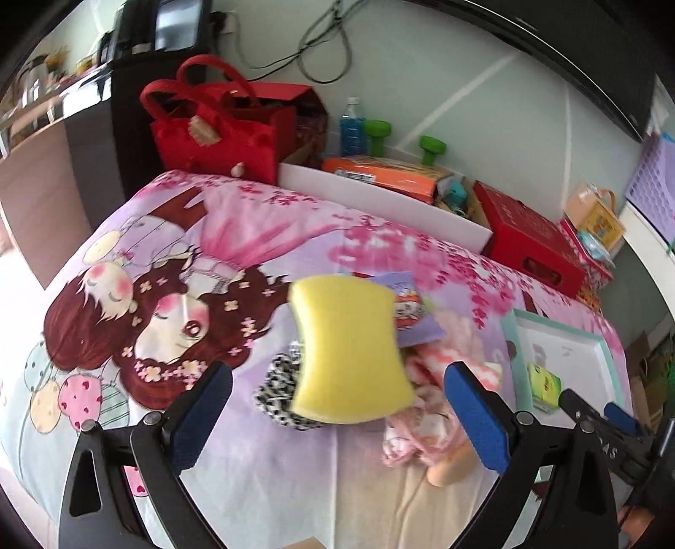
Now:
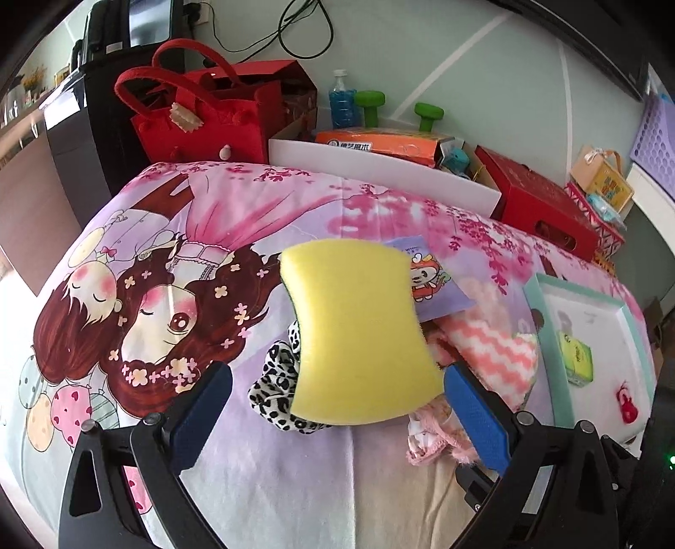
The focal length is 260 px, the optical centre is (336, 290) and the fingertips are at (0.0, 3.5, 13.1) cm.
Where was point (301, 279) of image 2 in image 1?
[307, 307]
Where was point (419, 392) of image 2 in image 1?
[395, 403]
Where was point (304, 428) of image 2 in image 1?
[300, 425]
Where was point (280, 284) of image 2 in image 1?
[283, 304]
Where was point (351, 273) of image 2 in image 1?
[350, 307]
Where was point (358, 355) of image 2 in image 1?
[349, 371]
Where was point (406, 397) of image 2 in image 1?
[384, 406]
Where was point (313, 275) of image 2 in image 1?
[316, 304]
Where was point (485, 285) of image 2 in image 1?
[462, 319]
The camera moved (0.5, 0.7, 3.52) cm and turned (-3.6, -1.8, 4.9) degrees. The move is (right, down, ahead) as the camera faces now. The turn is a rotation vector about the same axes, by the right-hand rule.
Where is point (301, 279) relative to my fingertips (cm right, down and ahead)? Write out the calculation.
Match in image 1: (307, 307)
Lens distortion: small
With the camera's turn undone = (307, 307) rotated by (3.6, 1.8, -4.9) degrees = (316, 293)
Parallax in x = 316 − 301 = 15 px
Pixels from centre = 316 − 336 = -20 px
Depth = (focal length × move right − pixels from centre × move ahead) ÷ parallax = (260 × 0.5 − (-20) × 3.52) ÷ 15 = (130 − (-70.4)) ÷ 15 = 200.4 ÷ 15 = 13.4 cm
Right of the camera = (x − centre x) × depth ÷ focal length = (301 − 336) × 13.4 ÷ 260 = -1.8 cm
Down from the camera = (y − centre y) × depth ÷ focal length = (279 − 290) × 13.4 ÷ 260 = -0.6 cm
Offset = (right, down, depth) − fingertips = (-1.8, -0.6, 13.4) − (0.0, 3.5, 13.1) = (-1.8, -4.1, 0.3) cm
Between the fingers? no
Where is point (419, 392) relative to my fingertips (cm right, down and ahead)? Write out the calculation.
Match in image 1: (395, 403)
Lens distortion: too large to triangulate
Depth by eye ≈ 11.4 cm
Right of the camera ≈ 4.0 cm
Down from the camera ≈ 4.9 cm
Offset = (right, down, depth) − fingertips = (4.0, 4.9, 11.4) − (0.0, 3.5, 13.1) = (4.0, 1.4, -1.7) cm
Between the fingers? maybe
